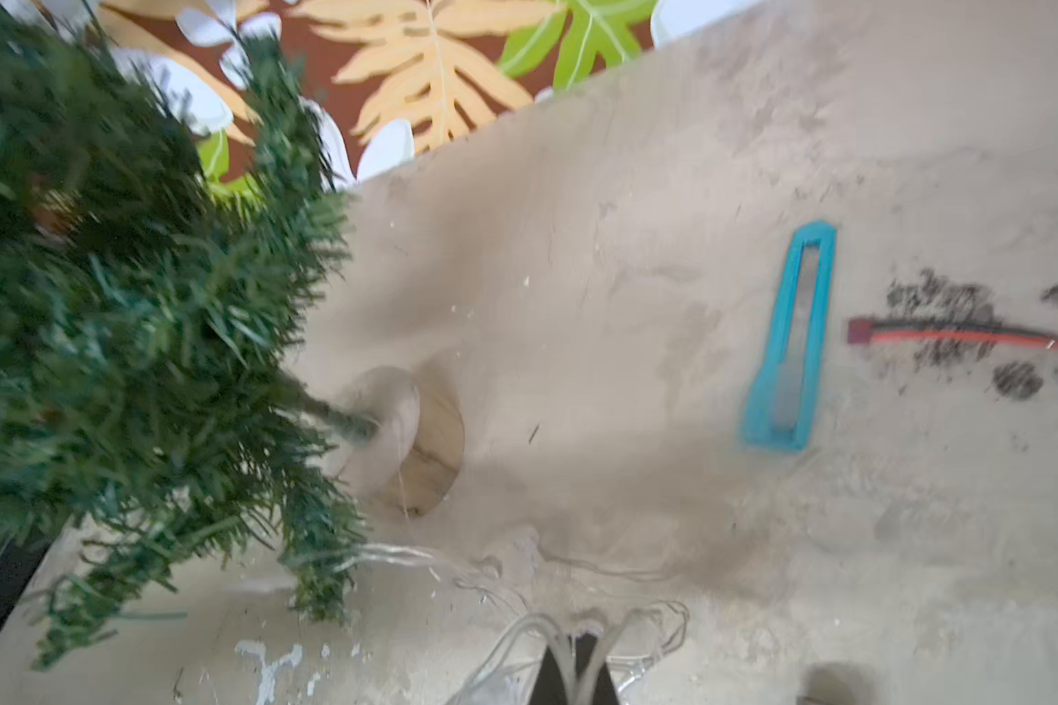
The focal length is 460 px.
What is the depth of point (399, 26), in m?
0.445
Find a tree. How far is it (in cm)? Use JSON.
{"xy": [112, 298], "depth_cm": 13.4}
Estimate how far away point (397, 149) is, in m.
0.551
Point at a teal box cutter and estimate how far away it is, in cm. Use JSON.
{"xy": [773, 438], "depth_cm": 24.5}
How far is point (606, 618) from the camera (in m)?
0.253
